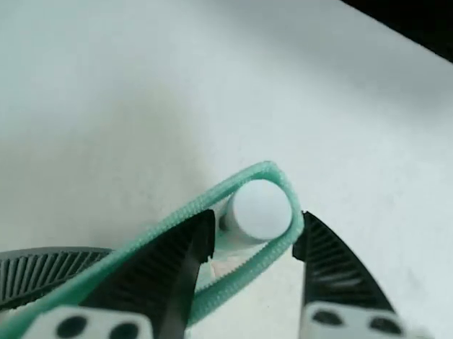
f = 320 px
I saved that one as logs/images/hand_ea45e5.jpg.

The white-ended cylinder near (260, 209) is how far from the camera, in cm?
12.1 cm.
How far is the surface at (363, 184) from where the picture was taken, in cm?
32.2 cm.
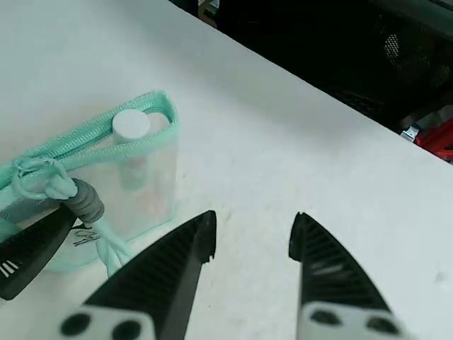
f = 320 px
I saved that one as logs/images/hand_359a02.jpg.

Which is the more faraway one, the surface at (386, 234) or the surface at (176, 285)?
The surface at (386, 234).
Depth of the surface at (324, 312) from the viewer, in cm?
7.9 cm.
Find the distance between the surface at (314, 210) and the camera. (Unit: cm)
40.5 cm.
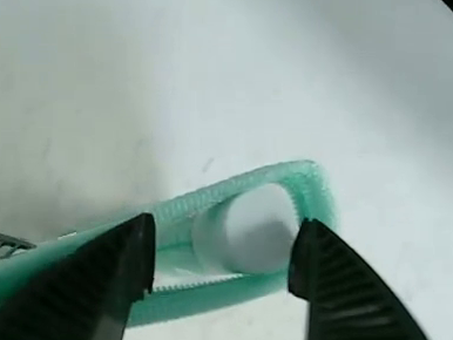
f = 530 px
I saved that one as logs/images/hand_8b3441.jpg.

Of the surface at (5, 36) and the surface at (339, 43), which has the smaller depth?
The surface at (5, 36).
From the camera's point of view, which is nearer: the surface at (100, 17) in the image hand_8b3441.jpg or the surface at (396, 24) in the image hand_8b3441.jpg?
The surface at (100, 17) in the image hand_8b3441.jpg.
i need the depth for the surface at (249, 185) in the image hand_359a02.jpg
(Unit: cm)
40.2 cm.
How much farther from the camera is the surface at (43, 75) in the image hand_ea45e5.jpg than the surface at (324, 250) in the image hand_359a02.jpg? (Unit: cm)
23.3 cm.
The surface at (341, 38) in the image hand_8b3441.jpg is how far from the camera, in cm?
40.2 cm.
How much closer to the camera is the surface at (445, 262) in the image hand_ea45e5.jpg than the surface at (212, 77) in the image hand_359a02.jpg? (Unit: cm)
15.9 cm.
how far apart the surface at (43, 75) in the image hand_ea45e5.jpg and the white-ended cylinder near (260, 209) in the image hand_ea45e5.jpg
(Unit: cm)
31.8 cm.
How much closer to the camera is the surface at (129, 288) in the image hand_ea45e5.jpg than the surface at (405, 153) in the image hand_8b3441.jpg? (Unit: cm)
30.2 cm.
